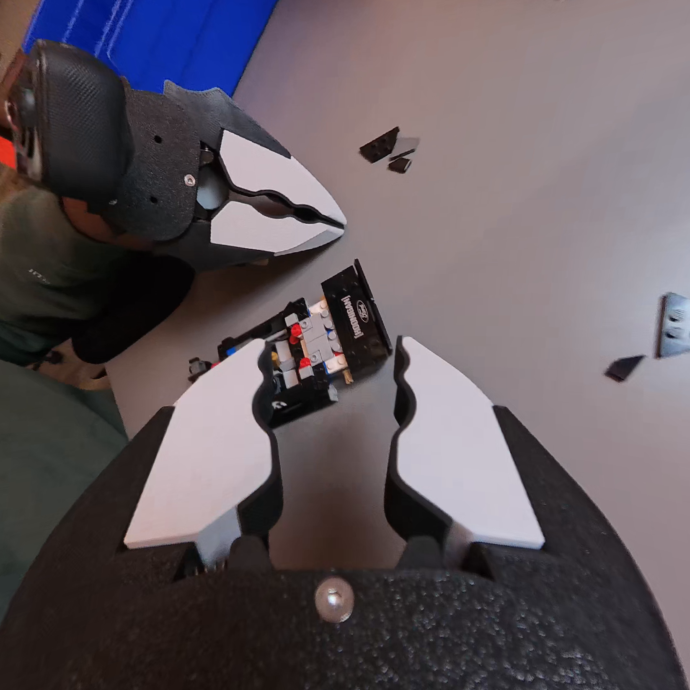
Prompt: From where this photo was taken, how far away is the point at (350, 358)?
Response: 20.1 cm

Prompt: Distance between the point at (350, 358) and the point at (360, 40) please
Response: 26.9 cm

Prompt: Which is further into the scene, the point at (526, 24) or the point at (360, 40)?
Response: The point at (360, 40)

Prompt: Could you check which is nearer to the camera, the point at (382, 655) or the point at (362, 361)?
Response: The point at (382, 655)

